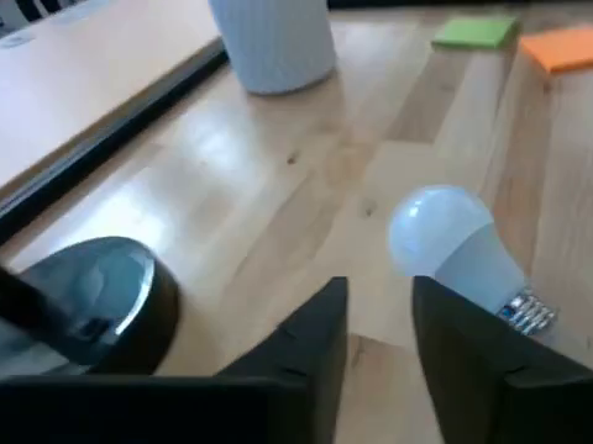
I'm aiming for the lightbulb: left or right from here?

Right.

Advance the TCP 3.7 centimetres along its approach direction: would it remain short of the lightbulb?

Yes.

